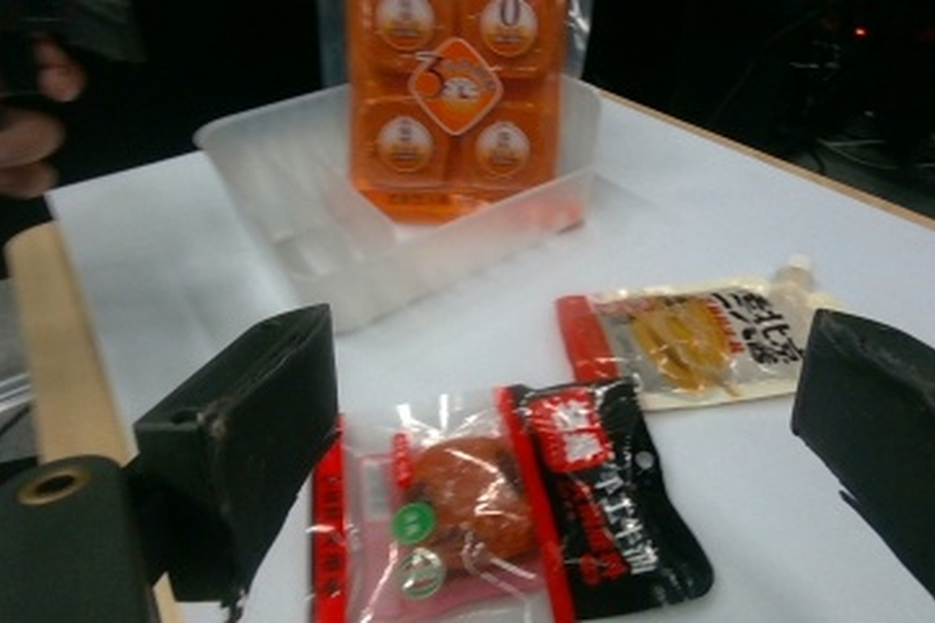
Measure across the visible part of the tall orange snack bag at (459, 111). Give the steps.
Actual size ≈ 14.2 cm
Opposite edges: (351, 111), (557, 111)
Size in pixels = 557 - 351 = 206 px
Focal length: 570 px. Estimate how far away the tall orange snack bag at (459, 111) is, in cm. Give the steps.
Depth = focal length · actual size / size in pixels = 570 · 14.2 / 206 = 39.3 cm
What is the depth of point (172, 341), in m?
0.34
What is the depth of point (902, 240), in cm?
39.2
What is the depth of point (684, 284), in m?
0.36
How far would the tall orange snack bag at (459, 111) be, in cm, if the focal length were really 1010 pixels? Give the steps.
Depth = focal length · actual size / size in pixels = 1010 · 14.2 / 206 = 69.6 cm
